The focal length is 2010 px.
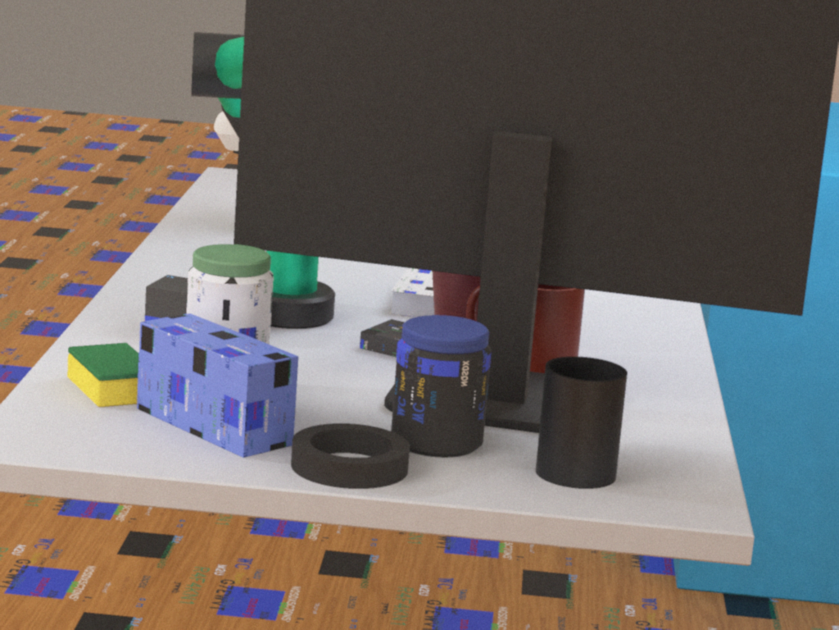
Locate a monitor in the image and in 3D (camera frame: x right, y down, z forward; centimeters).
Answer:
[541,150], at (11.9, -16.0, 195.4)

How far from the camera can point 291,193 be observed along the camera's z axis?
2.04 meters

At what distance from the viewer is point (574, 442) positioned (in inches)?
71.75

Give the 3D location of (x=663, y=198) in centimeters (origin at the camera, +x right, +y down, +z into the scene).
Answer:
(23.9, -11.5, 197.0)

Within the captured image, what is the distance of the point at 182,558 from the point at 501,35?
4.739 ft

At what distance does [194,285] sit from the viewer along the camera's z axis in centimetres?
196.1

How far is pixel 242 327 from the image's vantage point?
1.96 m

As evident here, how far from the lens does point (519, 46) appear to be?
1.96 m

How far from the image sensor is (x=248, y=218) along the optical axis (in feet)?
6.75

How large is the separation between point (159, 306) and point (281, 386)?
0.37 m

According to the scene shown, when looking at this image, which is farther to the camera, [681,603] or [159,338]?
[681,603]

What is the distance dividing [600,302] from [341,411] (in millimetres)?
568

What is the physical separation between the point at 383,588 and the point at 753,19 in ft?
4.73

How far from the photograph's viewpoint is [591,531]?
176.7cm

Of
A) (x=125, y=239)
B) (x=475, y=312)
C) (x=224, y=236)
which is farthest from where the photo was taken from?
(x=125, y=239)

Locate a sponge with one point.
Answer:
(105, 372)

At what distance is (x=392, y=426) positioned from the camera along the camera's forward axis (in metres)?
1.91

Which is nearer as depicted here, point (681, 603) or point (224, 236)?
point (224, 236)

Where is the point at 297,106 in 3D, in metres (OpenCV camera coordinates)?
(-0.122, -0.210, 2.017)
